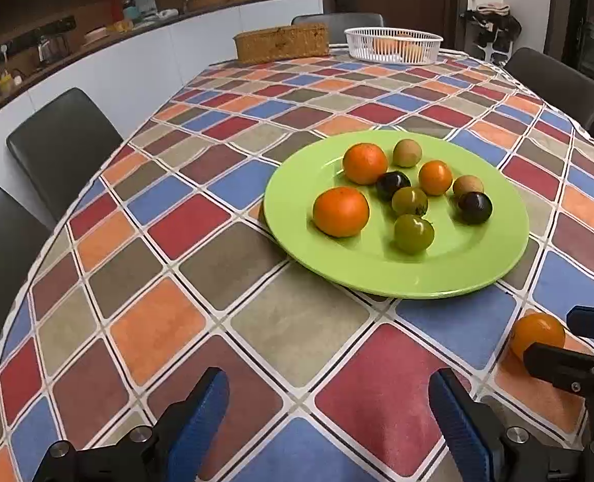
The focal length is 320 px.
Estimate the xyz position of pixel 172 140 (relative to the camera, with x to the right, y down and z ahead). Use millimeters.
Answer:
(-196, -162, 452)

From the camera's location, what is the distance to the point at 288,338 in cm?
18.6

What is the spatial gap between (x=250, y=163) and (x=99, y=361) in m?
0.253

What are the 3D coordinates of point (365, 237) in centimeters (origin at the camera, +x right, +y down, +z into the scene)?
(5.1, -0.3, 23.2)

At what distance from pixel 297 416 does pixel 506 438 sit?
0.376 feet

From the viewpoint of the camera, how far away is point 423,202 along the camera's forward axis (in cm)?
22.5

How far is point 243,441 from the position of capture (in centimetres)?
14.2

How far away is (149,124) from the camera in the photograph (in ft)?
1.804

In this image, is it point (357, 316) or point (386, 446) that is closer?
point (386, 446)

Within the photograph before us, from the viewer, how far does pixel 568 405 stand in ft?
0.386

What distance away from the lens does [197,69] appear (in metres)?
1.716

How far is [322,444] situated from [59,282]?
0.304 metres

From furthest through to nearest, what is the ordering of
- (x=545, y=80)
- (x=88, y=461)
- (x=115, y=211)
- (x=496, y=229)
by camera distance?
1. (x=545, y=80)
2. (x=115, y=211)
3. (x=496, y=229)
4. (x=88, y=461)

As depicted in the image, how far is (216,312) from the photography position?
0.207 metres

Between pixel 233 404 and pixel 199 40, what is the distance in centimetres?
203.5

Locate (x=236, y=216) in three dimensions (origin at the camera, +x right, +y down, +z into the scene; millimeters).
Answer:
(-54, -23, 280)

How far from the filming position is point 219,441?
143 mm

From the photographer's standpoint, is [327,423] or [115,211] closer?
[327,423]

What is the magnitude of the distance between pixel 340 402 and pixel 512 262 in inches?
5.79

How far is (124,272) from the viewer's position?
0.253m

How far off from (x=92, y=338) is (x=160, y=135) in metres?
0.386

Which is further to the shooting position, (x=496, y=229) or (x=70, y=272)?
(x=70, y=272)

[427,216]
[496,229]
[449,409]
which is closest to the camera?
[449,409]
